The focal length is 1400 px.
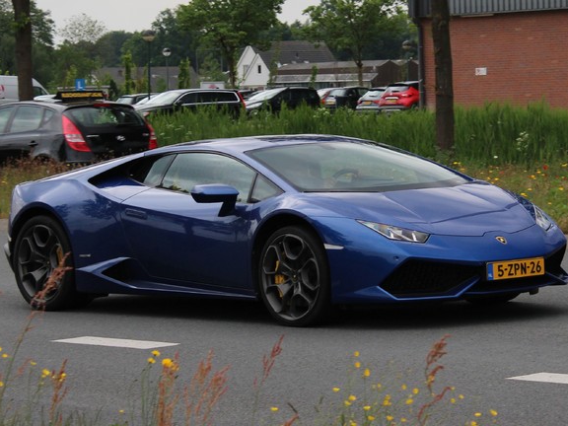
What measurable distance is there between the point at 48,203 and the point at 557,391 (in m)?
4.94

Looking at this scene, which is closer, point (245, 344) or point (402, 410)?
point (402, 410)

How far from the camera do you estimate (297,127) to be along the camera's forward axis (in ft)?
76.5

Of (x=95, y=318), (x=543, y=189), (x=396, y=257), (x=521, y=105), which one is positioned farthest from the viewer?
(x=521, y=105)

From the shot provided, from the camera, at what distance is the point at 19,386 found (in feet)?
23.5

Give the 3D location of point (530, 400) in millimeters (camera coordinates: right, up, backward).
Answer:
(1083, -827, -6162)

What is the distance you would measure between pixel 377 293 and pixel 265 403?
6.58 feet

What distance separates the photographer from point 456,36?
44949 millimetres

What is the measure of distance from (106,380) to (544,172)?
479 inches

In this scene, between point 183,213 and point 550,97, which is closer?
point 183,213

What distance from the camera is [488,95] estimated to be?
44326 mm

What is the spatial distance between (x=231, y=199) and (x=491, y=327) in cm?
186

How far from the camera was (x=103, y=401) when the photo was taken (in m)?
6.60

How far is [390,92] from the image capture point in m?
51.6

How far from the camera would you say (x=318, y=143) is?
970cm

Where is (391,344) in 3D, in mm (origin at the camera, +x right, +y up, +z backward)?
(613, -748, -7947)

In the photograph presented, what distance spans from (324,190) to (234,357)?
1517mm

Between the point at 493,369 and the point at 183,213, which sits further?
the point at 183,213

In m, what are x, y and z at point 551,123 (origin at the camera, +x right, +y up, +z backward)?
(3.96, 1.32, -20.68)

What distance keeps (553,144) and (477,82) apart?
2494cm

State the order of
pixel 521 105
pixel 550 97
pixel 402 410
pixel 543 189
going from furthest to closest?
1. pixel 550 97
2. pixel 521 105
3. pixel 543 189
4. pixel 402 410

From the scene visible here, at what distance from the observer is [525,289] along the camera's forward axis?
8.50 m

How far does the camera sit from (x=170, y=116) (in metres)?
25.0
